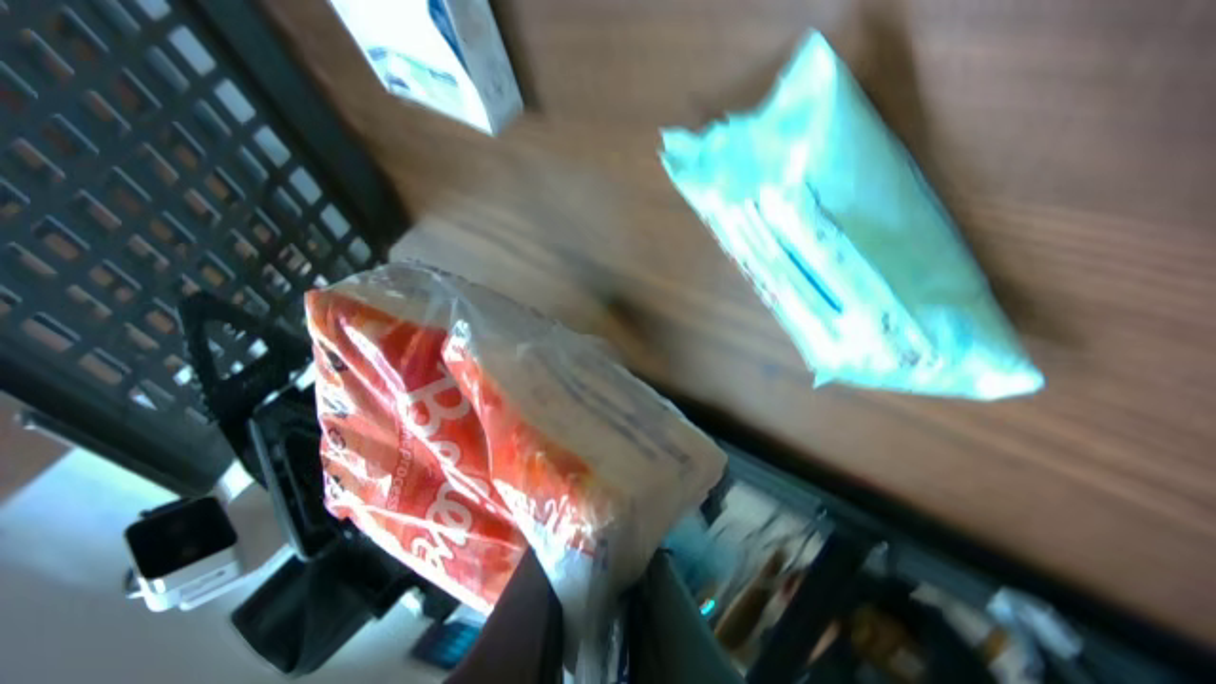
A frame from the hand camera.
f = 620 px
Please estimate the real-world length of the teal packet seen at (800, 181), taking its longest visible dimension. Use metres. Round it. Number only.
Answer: 0.11
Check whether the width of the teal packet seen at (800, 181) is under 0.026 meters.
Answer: no
